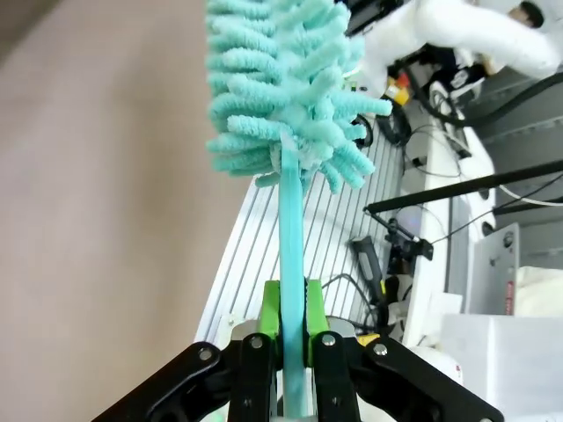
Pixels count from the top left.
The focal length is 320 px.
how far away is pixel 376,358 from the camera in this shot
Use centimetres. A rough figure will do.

Roughly 9 centimetres from the viewpoint.

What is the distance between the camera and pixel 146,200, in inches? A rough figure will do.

Close to 14 inches.

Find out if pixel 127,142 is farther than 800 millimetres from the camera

No.

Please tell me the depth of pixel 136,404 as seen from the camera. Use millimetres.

About 73 millimetres from the camera.

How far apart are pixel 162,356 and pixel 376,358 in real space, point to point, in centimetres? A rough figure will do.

Best guess: 33 centimetres.

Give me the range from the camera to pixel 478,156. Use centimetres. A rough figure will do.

Looks like 119 centimetres.

